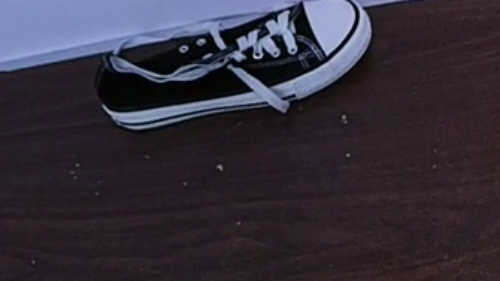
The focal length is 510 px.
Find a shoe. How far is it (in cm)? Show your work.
Location: (284, 56)
Edges: (100, 99), (370, 39)
Apparent span = √((370 − 100)² + (99 − 39)²) = 277 px
Actual span ≈ 24.9 cm
Depth = focal length × actual span / apparent span = 510 × 24.9 / 277 = 45.8 cm
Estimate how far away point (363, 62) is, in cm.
44.6
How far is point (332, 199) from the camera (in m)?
0.373
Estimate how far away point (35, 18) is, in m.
0.545
